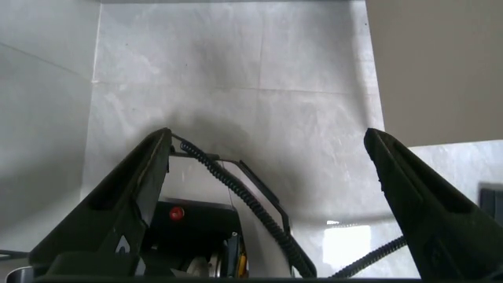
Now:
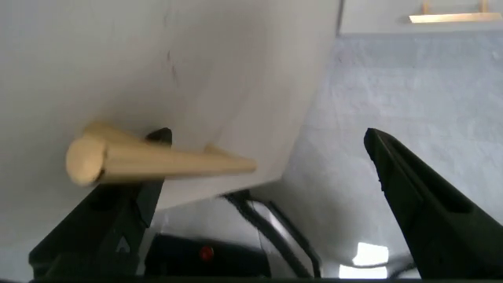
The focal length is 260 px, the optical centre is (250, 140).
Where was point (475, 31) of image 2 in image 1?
out of view
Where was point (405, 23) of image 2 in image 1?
out of view
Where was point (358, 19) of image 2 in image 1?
out of view
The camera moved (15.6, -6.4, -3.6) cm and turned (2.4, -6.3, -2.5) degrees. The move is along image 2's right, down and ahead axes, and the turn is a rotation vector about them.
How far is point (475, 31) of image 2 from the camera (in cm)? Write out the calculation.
Same point in image 1: out of view, so can't triangulate
Depth by eye ≈ 62.3 cm
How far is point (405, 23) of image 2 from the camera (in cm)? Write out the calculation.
Same point in image 1: out of view, so can't triangulate
Depth by eye ≈ 58.9 cm
